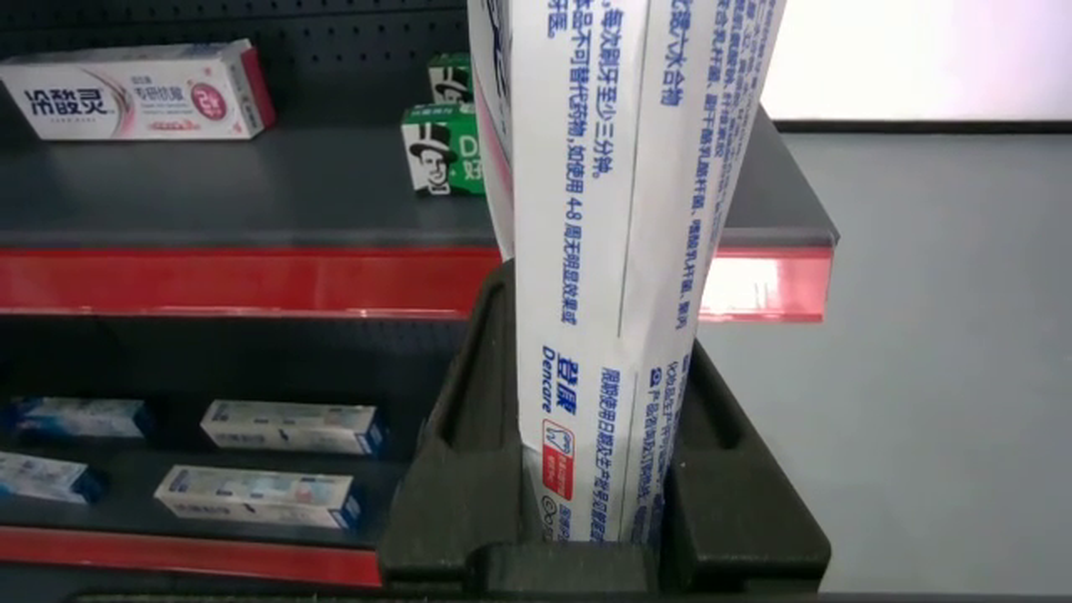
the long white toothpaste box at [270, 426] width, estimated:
6 cm.
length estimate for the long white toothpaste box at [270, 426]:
23 cm.
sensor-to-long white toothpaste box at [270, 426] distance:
69 cm.
